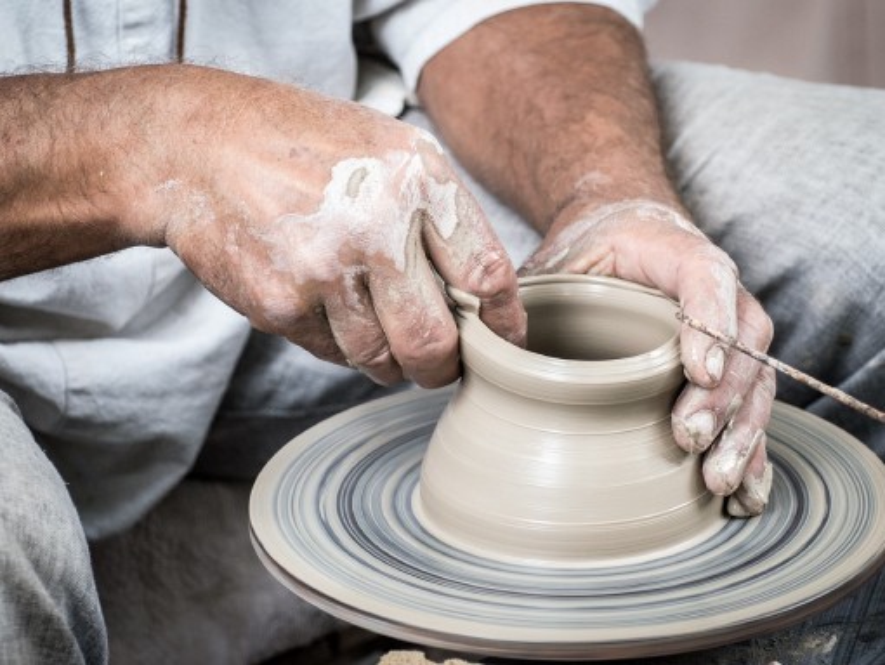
> Which is nearest the camera out of the point at <82, 39> and the clay vessel? Reply in plain English.
Depth-wise, of the point at <82, 39> and the clay vessel, the nearer is the clay vessel.
> What's the depth of the point at <634, 547> in this frame? [inches] Reply in plain English.
The point at <634, 547> lies at roughly 32.2 in from the camera.
> Find the depth of the clay pot rim. [inches] Reply in plain English.
Along the camera's viewing axis, the clay pot rim is 31.7 in out.
> How far from the clay pot rim seen at <559, 368> is the point at <82, 39>? [inches] Reply in plain English.
A string stretched from the point at <82, 39> to the clay pot rim seen at <559, 368> would measure 12.9 in.
> How far would I have to move to get from the clay vessel seen at <568, 433> to the point at <240, 263> in a straight line? [inches] Reply in plain English.
The vector from the clay vessel seen at <568, 433> to the point at <240, 263> has a length of 5.6 in.
